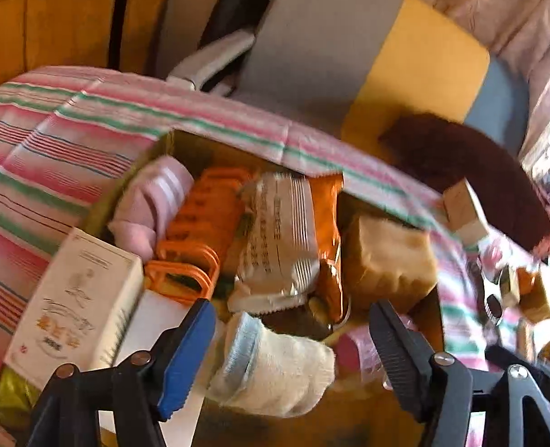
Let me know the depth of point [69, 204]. I'd estimate 21cm.
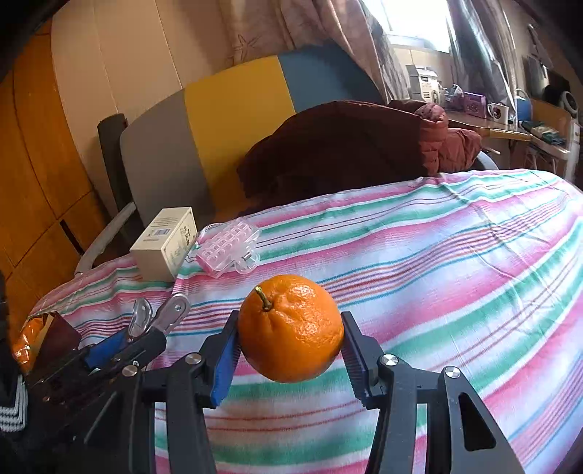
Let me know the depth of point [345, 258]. I'd estimate 20cm.
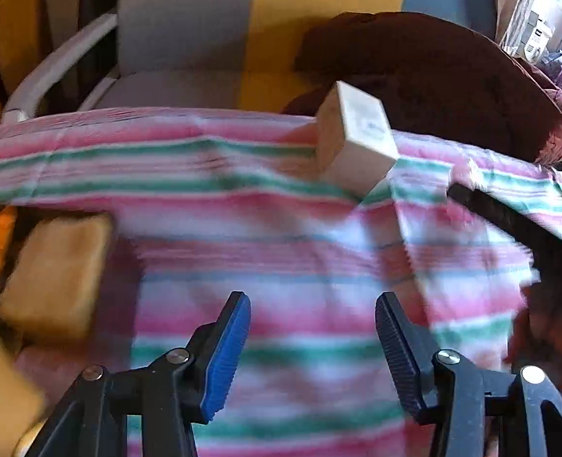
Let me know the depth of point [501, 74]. I'd estimate 39cm.
